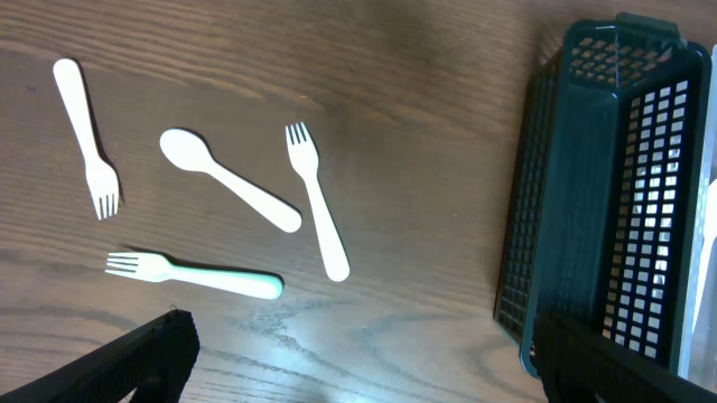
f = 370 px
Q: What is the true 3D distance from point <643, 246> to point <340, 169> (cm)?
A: 29 cm
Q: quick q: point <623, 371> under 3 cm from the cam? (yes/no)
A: No
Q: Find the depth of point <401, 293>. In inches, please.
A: 14 in
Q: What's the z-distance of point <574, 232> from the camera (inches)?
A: 15 in
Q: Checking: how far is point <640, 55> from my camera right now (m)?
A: 0.32 m
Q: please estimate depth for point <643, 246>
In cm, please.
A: 33 cm
